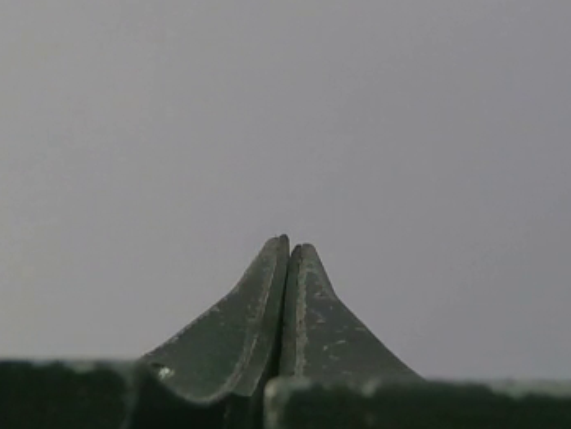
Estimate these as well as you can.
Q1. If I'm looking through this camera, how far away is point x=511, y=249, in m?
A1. It's about 0.589 metres away.

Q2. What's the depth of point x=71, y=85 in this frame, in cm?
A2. About 59.8 centimetres from the camera.

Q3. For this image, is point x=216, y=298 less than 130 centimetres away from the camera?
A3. Yes.

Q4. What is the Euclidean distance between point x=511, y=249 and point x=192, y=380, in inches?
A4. roughly 22.1 inches

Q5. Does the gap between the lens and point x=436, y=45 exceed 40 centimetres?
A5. Yes.

